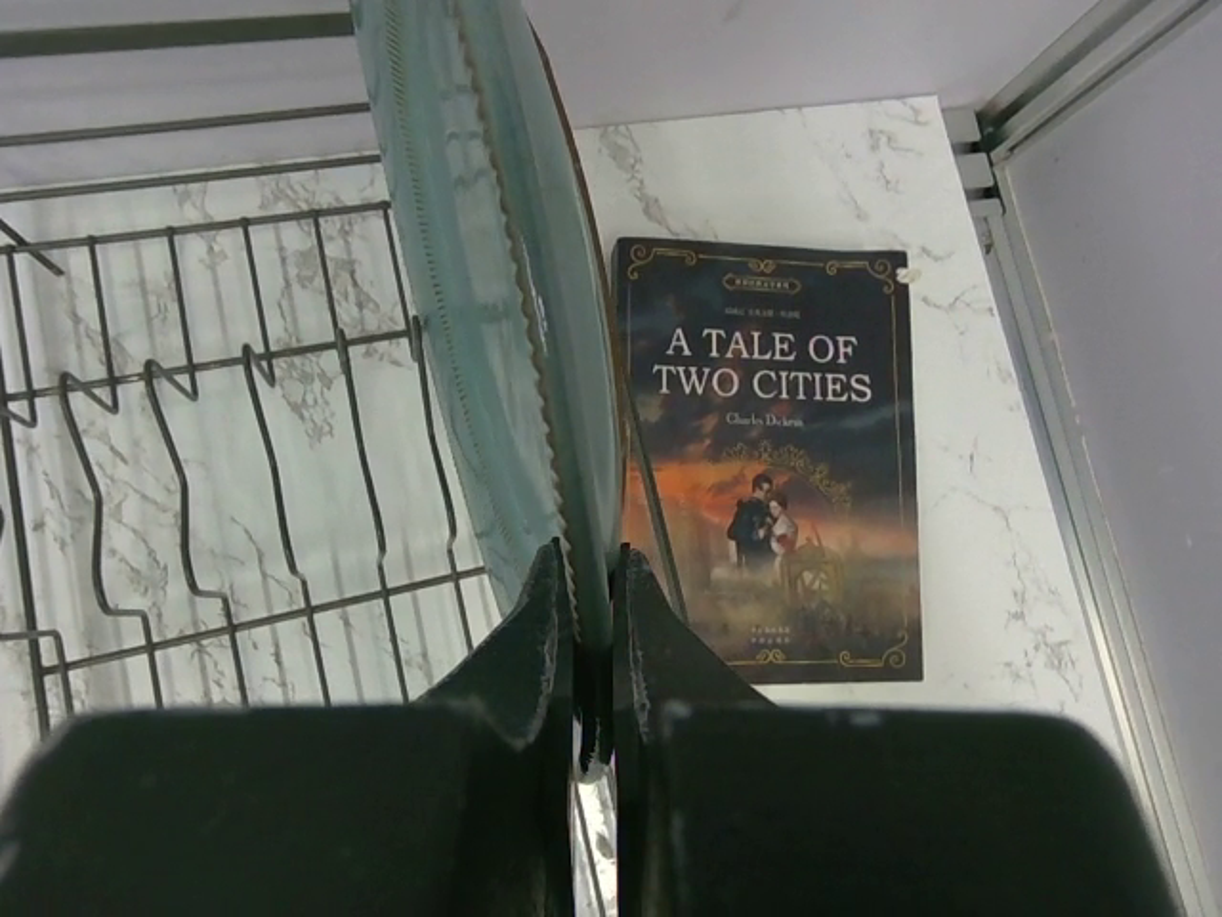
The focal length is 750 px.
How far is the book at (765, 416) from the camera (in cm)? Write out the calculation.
Actual size ≈ 20.9 cm
Edge pixels: (759, 246), (776, 683)
Size in the image = √((776 − 759)² + (683 − 246)²) = 437 px
Depth = focal length × actual size ÷ size in the image = 750 × 20.9 ÷ 437 = 35.9 cm
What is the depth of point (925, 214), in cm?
41.7
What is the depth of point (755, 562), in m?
0.345
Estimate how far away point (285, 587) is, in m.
0.326
